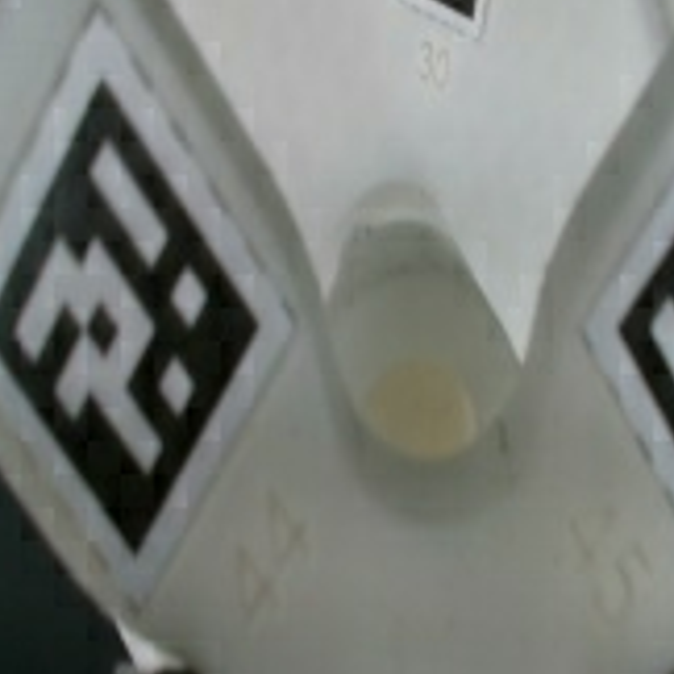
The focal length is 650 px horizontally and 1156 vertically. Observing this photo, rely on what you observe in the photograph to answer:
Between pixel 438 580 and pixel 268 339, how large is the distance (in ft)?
0.078

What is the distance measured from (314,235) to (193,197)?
146mm

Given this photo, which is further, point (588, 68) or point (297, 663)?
point (588, 68)

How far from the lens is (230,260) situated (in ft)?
0.212

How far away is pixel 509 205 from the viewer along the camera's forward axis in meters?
0.205

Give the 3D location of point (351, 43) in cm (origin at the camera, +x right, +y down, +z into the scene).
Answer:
(0.5, -5.0, 20.1)

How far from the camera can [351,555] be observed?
2.80 inches

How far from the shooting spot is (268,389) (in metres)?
0.067

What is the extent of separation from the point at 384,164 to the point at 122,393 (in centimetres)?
14.7

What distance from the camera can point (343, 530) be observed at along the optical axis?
71 mm

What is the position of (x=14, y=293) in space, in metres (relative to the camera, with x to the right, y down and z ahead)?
(-0.030, -0.002, 0.065)

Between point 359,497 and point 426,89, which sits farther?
point 426,89

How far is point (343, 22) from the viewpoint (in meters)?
0.201

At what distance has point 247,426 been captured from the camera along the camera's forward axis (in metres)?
0.068

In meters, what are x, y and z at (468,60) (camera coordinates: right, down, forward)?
(0.040, -0.048, 0.200)

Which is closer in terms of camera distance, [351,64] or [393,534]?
[393,534]

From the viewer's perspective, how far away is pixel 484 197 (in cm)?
20.5

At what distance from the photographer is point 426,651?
2.86 inches

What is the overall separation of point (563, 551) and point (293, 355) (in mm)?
31

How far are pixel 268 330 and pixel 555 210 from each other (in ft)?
0.524

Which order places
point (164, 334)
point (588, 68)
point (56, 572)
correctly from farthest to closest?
1. point (56, 572)
2. point (588, 68)
3. point (164, 334)

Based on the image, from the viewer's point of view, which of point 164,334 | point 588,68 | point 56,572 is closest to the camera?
point 164,334
